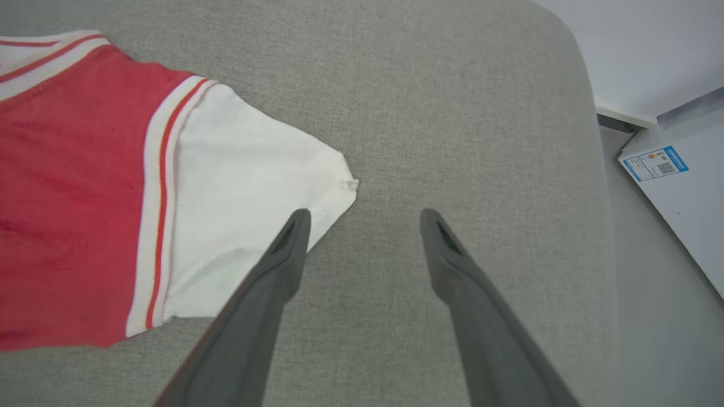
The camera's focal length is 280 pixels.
The real-world distance between the point at (100, 47) and the label at pixel (656, 164) is approximately 40 inches.
Measured from the camera, the point at (588, 82) sits behind the point at (533, 358) by 9 inches.
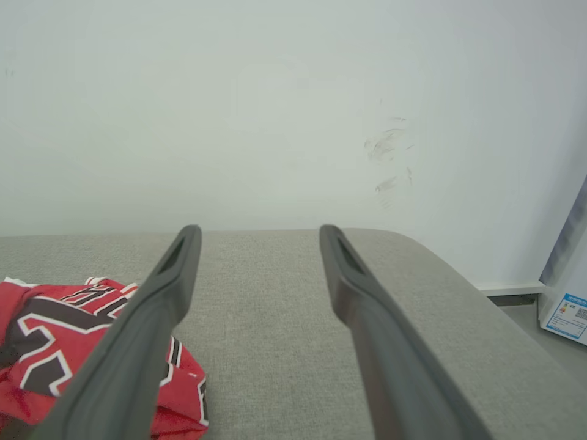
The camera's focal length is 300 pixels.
The real-world distance between the garment at pixel (51, 329) and the point at (151, 335) is approximately 6 inches.
Measured from the camera, the pale wall at pixel (233, 122) sits behind the garment at pixel (51, 329) by 16 inches.
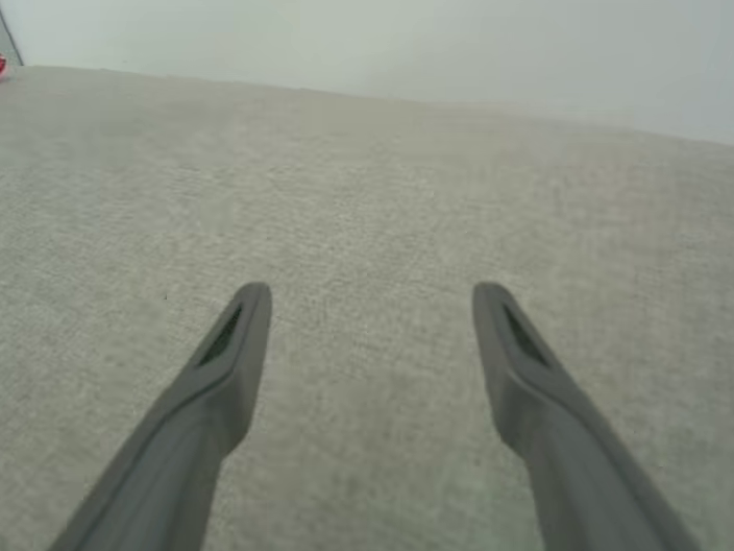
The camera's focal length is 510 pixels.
The real-world distance between the point at (184, 400) and the point at (253, 446) is approximately 2 inches.
Measured from the camera, the point at (37, 218) sits behind the point at (184, 400) by 5 inches.
